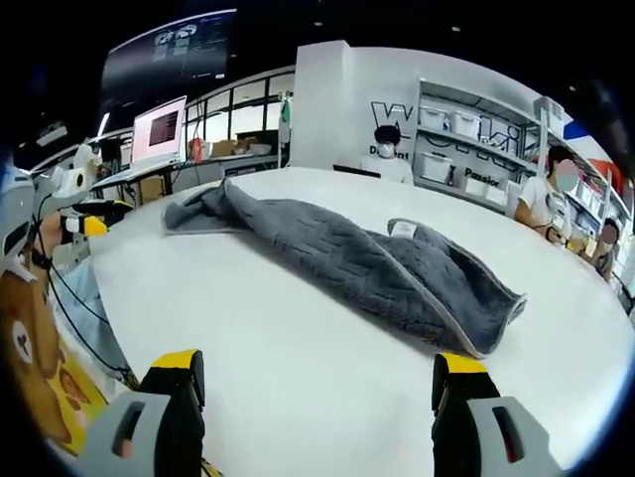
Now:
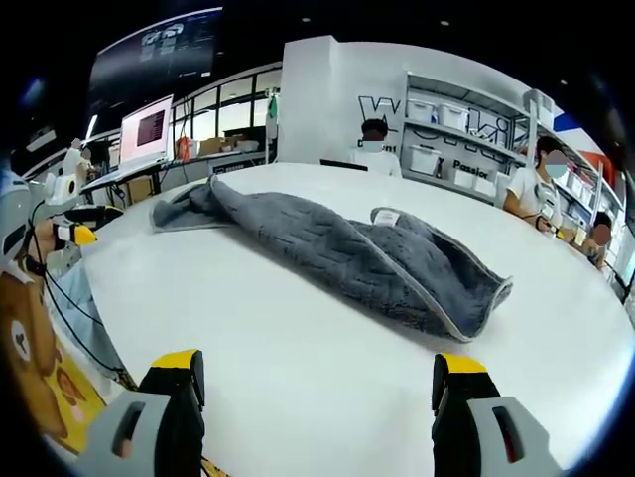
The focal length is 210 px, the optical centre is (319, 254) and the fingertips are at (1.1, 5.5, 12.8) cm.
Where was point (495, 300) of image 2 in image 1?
[510, 317]
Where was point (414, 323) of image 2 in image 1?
[431, 339]
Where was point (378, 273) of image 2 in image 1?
[396, 288]
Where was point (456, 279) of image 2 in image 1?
[471, 293]
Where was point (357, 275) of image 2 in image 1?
[376, 289]
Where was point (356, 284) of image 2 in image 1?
[374, 298]
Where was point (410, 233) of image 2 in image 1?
[427, 245]
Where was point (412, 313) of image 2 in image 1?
[429, 329]
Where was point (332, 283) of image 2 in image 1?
[350, 297]
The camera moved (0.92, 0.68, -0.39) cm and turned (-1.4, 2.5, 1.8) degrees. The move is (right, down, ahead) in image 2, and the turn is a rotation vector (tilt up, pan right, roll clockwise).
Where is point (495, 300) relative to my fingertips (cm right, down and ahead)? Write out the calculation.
Same point in image 1: (510, 317)
Lens distortion: too large to triangulate
Depth ≈ 15.3 cm
Right of the camera ≈ 18.0 cm
Down from the camera ≈ 4.7 cm
Offset = (right, down, depth) - fingertips = (18.0, 4.7, 15.3) - (1.1, 5.5, 12.8) = (16.9, -0.8, 2.5) cm
Between the fingers? no
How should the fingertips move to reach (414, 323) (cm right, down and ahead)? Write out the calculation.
Same point in image 1: (431, 339)
Lens distortion: too large to triangulate
Depth ≈ 16.4 cm
Right of the camera ≈ 8.4 cm
Down from the camera ≈ 6.0 cm
Offset = (right, down, depth) - fingertips = (8.4, 6.0, 16.4) - (1.1, 5.5, 12.8) = (7.3, 0.5, 3.6) cm
Between the fingers? no
